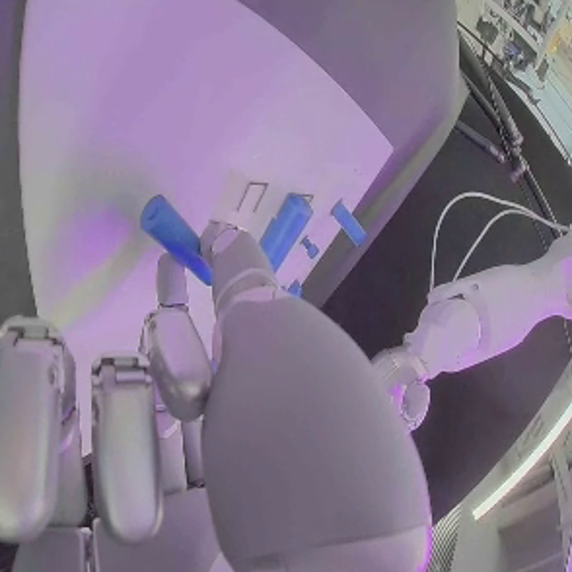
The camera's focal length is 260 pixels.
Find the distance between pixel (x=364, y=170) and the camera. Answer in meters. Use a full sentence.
In camera coordinates, pixel (x=364, y=170) has a depth of 0.315 meters.
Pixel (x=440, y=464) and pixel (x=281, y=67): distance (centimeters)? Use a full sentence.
Between pixel (x=440, y=464) and pixel (x=281, y=67), the distance is 134.2 centimeters.
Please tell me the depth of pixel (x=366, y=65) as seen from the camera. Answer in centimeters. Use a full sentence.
Along the camera's viewing axis, pixel (x=366, y=65) is 17.9 centimeters out.
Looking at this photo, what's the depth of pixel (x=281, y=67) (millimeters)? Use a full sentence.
Pixel (x=281, y=67) appears at a camera distance of 124 millimeters.
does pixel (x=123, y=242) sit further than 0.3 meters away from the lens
Nope.
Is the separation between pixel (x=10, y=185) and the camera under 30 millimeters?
Nope.
